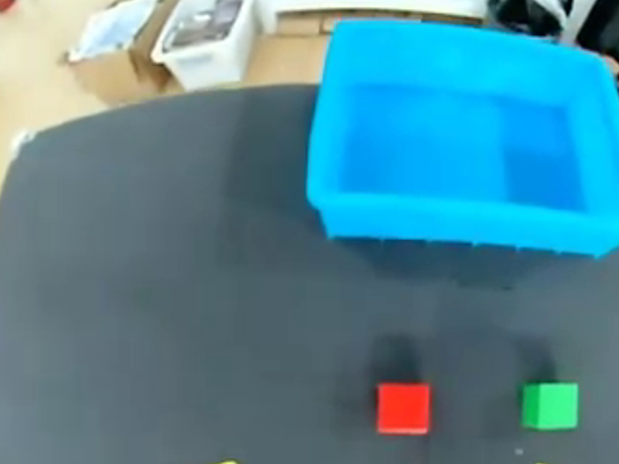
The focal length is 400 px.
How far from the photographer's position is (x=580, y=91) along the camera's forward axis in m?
0.28

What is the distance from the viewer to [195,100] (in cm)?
36.9

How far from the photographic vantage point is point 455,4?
3.926ft

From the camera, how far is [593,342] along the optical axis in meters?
0.24

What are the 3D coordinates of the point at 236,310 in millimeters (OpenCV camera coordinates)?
(-53, 55, 282)

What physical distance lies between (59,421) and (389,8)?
1.47 metres

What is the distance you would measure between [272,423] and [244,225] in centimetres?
14.8

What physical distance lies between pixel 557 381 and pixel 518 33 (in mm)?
1220

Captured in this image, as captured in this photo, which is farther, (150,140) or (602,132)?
(150,140)

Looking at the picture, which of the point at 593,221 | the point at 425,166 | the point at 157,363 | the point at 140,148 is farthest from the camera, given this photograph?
the point at 140,148

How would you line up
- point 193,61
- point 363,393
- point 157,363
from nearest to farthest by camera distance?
point 363,393, point 157,363, point 193,61

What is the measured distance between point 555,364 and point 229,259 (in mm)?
256

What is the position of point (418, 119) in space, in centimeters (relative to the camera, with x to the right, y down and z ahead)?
(8.7, -9.9, 32.3)

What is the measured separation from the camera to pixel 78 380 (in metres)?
0.28

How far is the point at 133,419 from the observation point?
0.26 m

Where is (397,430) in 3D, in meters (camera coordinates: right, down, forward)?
(0.051, 0.119, 0.213)

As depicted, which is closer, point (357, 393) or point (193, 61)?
point (357, 393)

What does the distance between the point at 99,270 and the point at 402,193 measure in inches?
10.23

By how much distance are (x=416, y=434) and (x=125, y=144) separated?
362 mm

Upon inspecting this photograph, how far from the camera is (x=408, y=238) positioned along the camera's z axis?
282mm

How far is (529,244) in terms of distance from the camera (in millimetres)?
262

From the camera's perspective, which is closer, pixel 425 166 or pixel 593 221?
pixel 593 221

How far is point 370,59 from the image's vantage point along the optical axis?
12.39 inches
